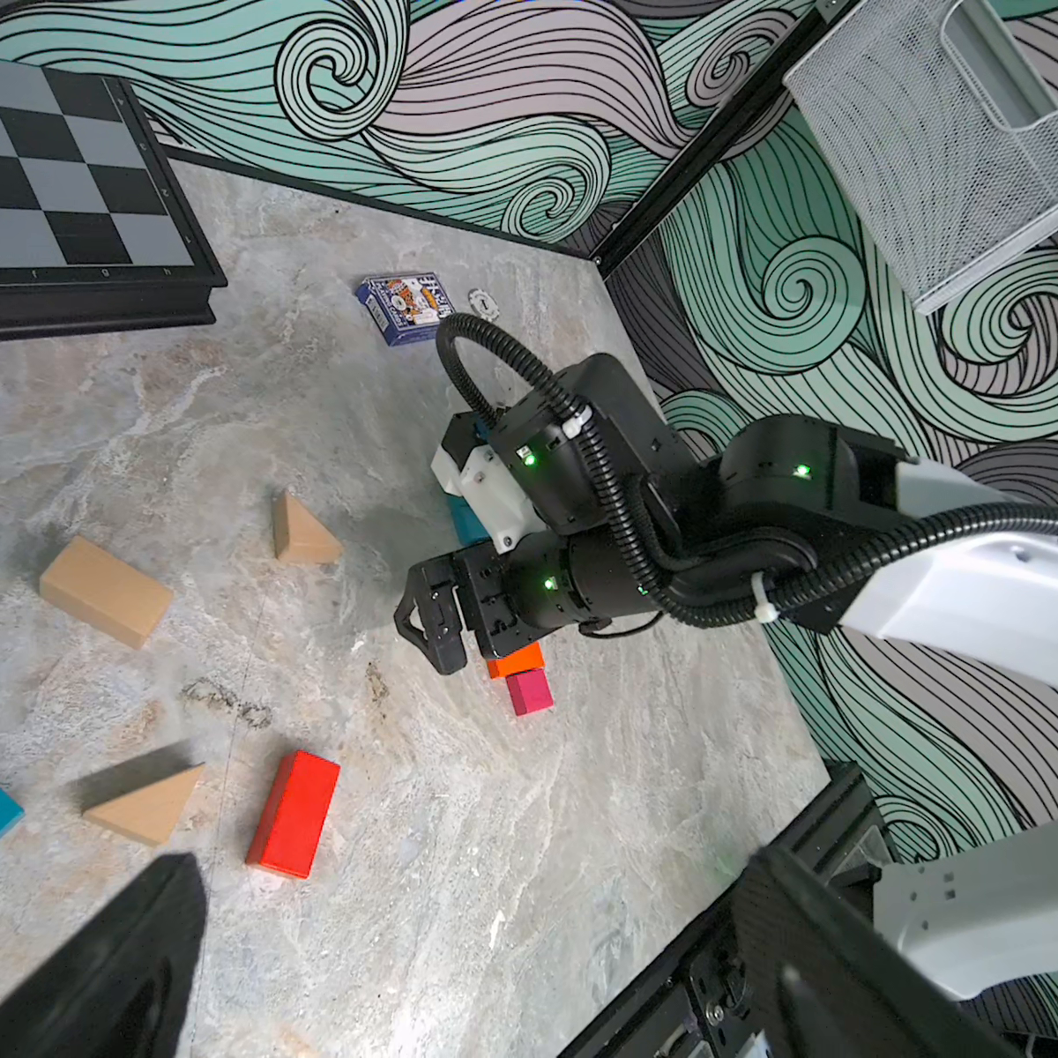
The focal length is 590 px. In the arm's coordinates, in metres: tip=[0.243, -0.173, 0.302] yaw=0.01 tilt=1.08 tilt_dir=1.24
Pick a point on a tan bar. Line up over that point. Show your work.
Tan bar: at (106, 591)
Spot straight below the gripper: (172, 893)
Gap right in the image: about -0.069 m
Gap up in the image: about 0.135 m
Image right, in the arm's axes = (cos(yaw), sin(yaw)) = (cos(0.01), sin(0.01)) = (1.000, 0.010)
Image up, in the arm's axes = (-sin(yaw), cos(yaw)) = (-0.010, 1.000)
Move = gap right * image right + gap up * image up = -0.069 * (1.000, 0.010) + 0.135 * (-0.010, 1.000) = (-0.070, 0.134) m
New position = tip + move = (0.243, -0.173) + (-0.070, 0.134) = (0.173, -0.039) m
Distance to move = sqrt((-0.070)^2 + 0.134^2) = 0.151 m
Already lined up (within 0.02 m)? 0.151 >= 0.02, so no
